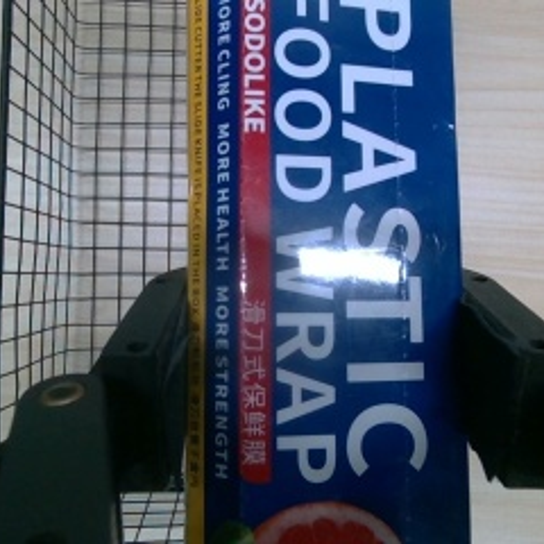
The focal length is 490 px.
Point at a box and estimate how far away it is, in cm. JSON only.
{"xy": [327, 445], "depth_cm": 8.0}
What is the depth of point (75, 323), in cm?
25.4
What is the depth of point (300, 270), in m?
0.084
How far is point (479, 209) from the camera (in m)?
0.270
